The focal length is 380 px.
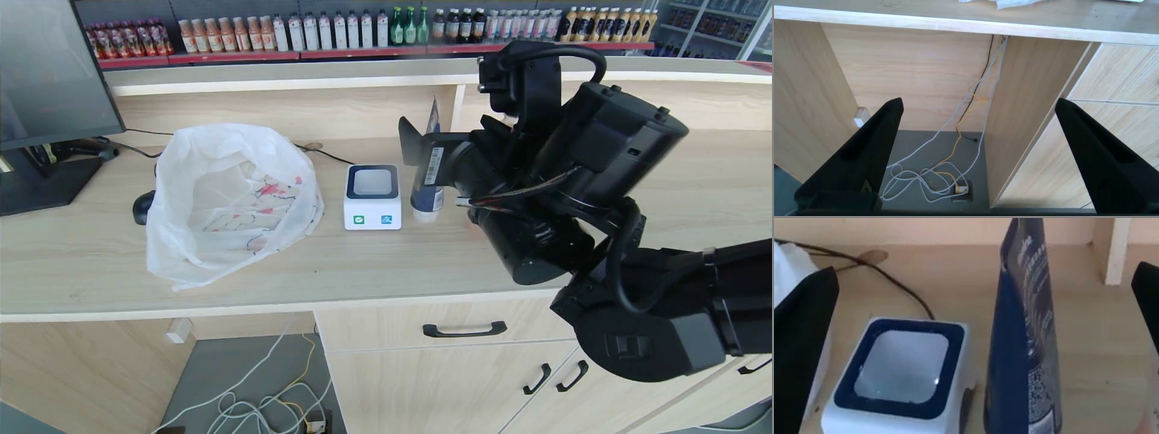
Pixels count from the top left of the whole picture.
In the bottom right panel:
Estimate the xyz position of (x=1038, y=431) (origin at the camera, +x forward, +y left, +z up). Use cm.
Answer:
(25.7, -4.8, -6.9)

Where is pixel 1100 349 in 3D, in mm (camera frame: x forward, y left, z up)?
(392, -136, -24)

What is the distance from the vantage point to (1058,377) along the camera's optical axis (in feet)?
0.852

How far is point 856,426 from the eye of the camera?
271 mm

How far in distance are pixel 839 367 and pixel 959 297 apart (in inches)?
6.68

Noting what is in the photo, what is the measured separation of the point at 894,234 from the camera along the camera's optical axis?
592 millimetres

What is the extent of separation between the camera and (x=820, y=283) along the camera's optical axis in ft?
0.337

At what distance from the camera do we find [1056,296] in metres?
0.463

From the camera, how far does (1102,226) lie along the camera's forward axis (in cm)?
47.8

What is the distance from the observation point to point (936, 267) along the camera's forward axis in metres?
0.542

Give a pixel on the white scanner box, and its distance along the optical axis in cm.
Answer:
(896, 391), 28.9 cm

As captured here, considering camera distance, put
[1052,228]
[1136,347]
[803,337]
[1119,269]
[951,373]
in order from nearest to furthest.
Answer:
1. [803,337]
2. [951,373]
3. [1136,347]
4. [1119,269]
5. [1052,228]

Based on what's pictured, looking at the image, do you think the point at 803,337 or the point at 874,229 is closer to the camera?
the point at 803,337

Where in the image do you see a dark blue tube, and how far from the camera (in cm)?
[1025, 342], 19.9 cm

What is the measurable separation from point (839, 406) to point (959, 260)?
1.045ft

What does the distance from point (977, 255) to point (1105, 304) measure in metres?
0.199

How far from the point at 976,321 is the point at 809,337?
0.352 meters

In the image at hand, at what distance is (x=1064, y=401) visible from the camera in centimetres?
34.6

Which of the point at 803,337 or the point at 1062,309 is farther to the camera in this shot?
the point at 1062,309
